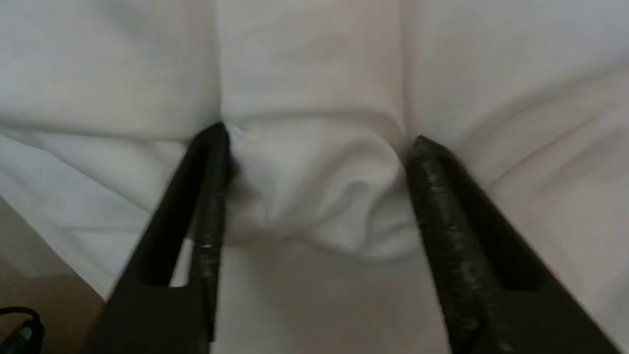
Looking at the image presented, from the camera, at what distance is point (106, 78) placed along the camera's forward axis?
0.106 meters

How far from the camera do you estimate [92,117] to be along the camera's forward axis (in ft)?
0.362

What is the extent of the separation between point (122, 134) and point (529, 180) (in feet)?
0.362

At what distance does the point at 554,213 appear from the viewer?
0.125 meters

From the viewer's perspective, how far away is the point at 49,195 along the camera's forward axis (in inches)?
4.96

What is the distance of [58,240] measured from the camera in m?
0.129

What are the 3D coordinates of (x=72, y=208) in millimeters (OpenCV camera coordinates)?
(-70, 9, 126)

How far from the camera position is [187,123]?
0.112 m

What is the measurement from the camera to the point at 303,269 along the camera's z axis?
0.127 meters

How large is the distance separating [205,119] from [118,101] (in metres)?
0.022

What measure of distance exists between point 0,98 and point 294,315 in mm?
97

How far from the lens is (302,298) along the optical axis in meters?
0.129

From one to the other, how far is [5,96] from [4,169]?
0.030 meters

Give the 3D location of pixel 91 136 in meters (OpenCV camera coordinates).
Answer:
(-0.059, -0.011, 0.115)

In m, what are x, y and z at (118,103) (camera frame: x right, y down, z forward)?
(-0.049, -0.018, 0.109)

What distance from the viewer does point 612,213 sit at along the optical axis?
12.4cm

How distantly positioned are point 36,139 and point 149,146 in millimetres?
33

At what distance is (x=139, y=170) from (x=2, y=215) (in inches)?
29.83
